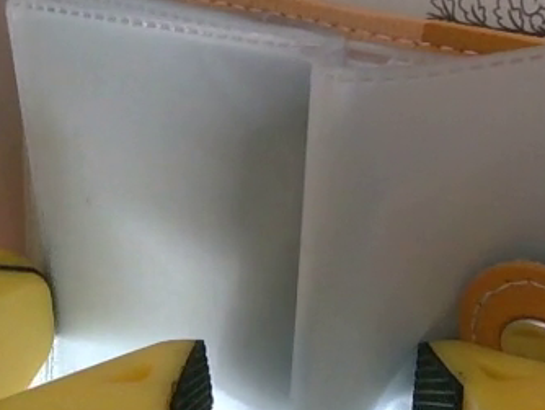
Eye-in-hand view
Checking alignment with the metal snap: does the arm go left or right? right
